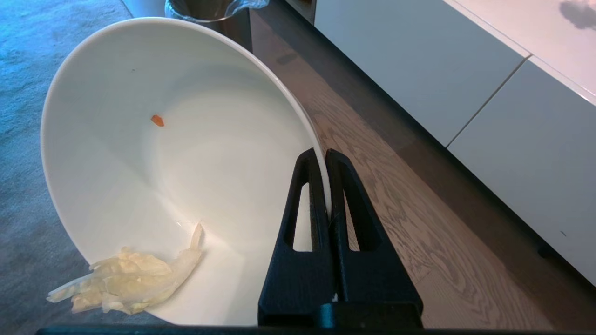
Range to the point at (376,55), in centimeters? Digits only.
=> 82.0
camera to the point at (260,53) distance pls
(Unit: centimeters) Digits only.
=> 107.8
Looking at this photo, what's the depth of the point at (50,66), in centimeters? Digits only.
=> 99.3
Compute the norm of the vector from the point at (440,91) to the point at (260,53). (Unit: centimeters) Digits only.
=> 64.9
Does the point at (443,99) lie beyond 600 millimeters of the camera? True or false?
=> True
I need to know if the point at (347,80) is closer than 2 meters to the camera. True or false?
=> True
